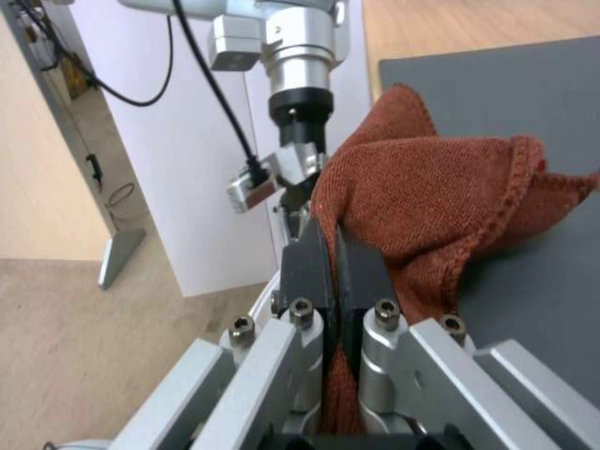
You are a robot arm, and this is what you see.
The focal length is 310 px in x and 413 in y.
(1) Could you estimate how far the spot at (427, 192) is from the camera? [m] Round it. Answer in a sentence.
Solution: The spot at (427, 192) appears at a camera distance of 0.13 metres.
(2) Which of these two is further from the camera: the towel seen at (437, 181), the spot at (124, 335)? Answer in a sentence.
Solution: Ranking the towel seen at (437, 181) and the spot at (124, 335) by depth, the farther comes out as the spot at (124, 335).
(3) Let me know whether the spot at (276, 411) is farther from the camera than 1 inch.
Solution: yep
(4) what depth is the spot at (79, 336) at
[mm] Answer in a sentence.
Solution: The z-distance from the camera to the spot at (79, 336) is 1241 millimetres.
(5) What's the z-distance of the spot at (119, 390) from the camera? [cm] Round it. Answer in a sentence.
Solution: From the viewpoint of this photo, the spot at (119, 390) is 104 centimetres away.
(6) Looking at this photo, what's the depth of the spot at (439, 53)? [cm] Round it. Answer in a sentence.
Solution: From the viewpoint of this photo, the spot at (439, 53) is 39 centimetres away.
